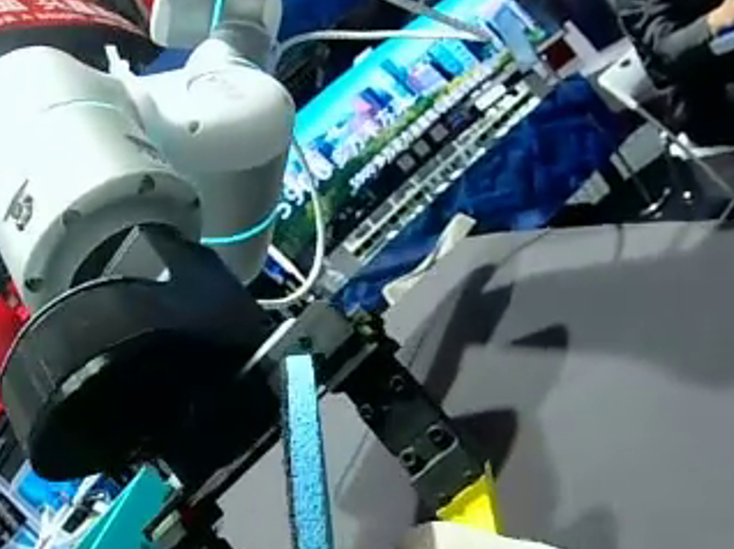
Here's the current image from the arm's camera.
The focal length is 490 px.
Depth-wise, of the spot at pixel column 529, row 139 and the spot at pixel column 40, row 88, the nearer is the spot at pixel column 40, row 88.
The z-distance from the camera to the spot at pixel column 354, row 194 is 92.3 in.
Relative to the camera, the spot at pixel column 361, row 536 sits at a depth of 13.4 in.
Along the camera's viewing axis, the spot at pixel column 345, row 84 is 89.6 in out.
